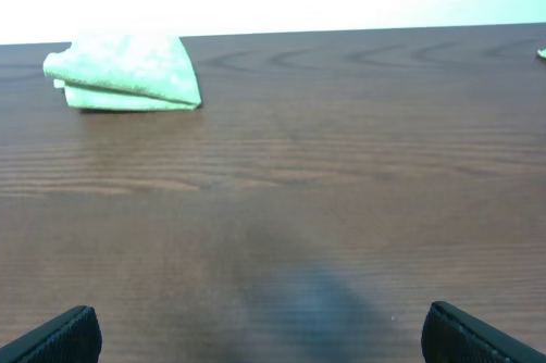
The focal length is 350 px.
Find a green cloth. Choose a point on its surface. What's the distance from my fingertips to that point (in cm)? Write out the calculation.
Where the fingertips would meet: at (251, 321), depth ~ 9.5 cm
Green cloth: at (118, 72), depth ~ 37.5 cm
Forward = object depth - fingertip depth = 37.5 - 9.5 = 28.0 cm
Right of the fingertips ~ -14.5 cm
Down from the fingertips ~ -16.7 cm
Straight-line distance = sqrt(forward**2 + right**2 + down**2) = sqrt(28.0**2 + (-14.5)**2 + (-16.7)**2) = 35.7 cm
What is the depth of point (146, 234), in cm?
28.7
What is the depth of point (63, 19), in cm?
55.7
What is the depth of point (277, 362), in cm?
21.4
